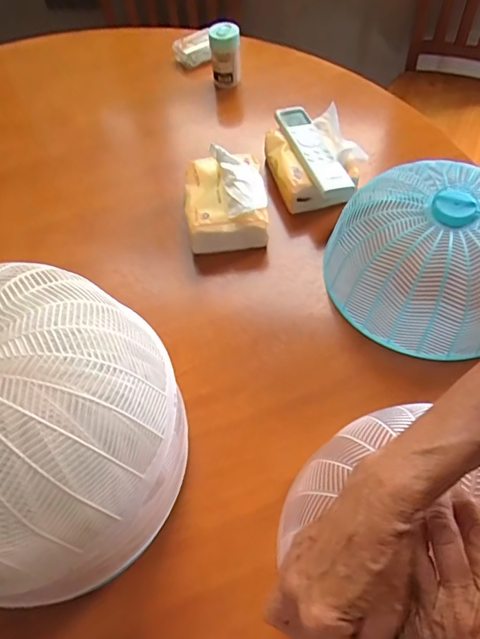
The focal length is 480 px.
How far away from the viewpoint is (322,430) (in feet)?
1.570

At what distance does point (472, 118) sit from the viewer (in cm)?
121.9

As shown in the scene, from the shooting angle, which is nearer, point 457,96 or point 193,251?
point 193,251

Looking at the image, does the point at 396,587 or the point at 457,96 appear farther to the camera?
the point at 457,96

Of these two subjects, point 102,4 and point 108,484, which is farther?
point 102,4

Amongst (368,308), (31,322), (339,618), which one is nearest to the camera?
(339,618)

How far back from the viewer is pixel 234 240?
59.1cm

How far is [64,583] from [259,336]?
0.964 ft

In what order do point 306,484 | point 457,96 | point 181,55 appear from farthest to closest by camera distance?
1. point 457,96
2. point 181,55
3. point 306,484

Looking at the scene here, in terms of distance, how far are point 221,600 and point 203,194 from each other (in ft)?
1.442

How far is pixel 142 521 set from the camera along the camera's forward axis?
0.381 m

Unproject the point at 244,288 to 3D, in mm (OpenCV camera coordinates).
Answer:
(5, -37, 575)

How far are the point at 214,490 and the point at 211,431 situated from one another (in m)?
0.057

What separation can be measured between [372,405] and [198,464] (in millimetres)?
184

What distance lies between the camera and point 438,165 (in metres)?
0.529

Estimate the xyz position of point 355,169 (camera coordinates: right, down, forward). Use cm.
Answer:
(14.5, -18.9, 60.7)

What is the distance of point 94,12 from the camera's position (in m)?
1.352

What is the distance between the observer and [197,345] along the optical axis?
0.537 meters

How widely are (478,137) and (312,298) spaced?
951 millimetres

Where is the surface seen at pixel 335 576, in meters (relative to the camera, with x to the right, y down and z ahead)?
(0.054, 0.145, 0.271)

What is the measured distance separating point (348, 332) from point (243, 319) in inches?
4.72

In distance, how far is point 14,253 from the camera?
0.640 m

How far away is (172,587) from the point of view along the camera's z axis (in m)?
0.418
